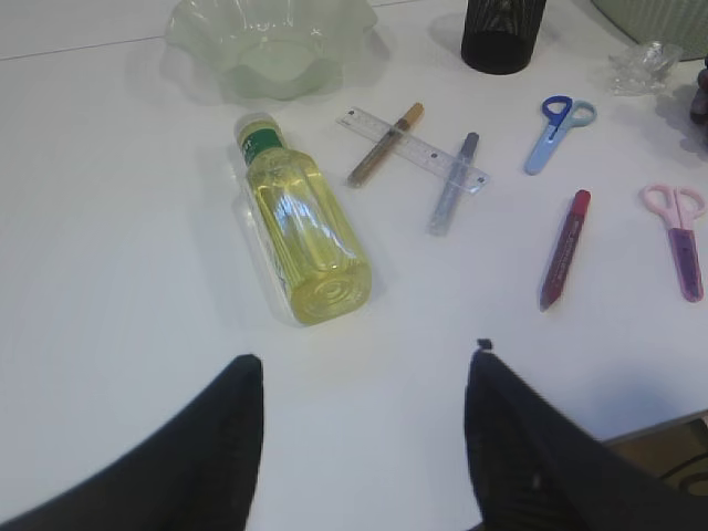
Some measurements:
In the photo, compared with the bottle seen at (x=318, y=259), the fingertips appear lower.
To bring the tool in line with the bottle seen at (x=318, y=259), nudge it left.
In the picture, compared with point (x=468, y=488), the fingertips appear higher.
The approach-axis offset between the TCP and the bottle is 24.1 centimeters.
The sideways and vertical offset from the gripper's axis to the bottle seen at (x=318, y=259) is 2.9 centimeters to the left and 6.8 centimeters down.
